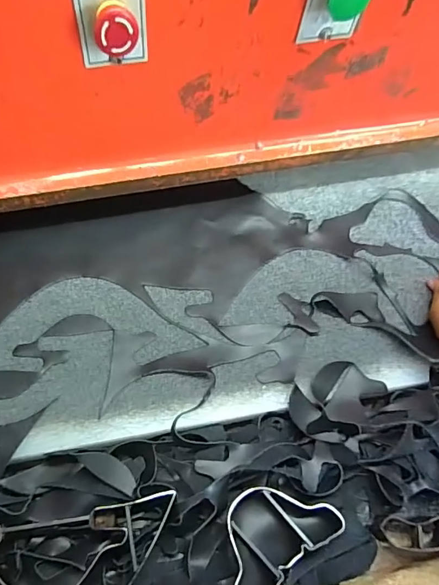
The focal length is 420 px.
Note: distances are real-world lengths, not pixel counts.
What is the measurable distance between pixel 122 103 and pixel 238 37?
13.1 cm

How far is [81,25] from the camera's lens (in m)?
0.40

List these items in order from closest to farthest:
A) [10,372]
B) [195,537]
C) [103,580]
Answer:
1. [103,580]
2. [195,537]
3. [10,372]

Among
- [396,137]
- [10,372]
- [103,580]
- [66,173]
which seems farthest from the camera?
[396,137]

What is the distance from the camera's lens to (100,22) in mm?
384

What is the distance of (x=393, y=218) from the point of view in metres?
0.65

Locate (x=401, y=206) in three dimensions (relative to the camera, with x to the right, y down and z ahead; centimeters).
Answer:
(25.5, -11.6, 65.7)

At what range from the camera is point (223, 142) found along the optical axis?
564mm

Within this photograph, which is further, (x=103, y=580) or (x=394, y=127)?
(x=394, y=127)

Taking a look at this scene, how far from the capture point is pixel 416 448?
0.47 metres

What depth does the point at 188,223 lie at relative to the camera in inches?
23.40

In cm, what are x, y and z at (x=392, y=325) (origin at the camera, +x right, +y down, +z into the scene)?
(21.6, 4.6, 55.7)

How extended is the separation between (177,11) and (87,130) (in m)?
0.15

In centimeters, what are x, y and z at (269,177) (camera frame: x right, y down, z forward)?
(6.9, -16.0, 65.3)

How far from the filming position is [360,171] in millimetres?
675

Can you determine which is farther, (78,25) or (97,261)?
(97,261)

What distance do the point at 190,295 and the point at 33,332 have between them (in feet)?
0.66

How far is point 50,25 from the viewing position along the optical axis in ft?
1.30

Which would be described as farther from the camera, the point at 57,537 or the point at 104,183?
the point at 104,183

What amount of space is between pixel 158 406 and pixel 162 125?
0.32 m

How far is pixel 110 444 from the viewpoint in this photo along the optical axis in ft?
1.46

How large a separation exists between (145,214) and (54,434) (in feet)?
1.03

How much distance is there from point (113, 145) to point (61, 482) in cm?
39.3
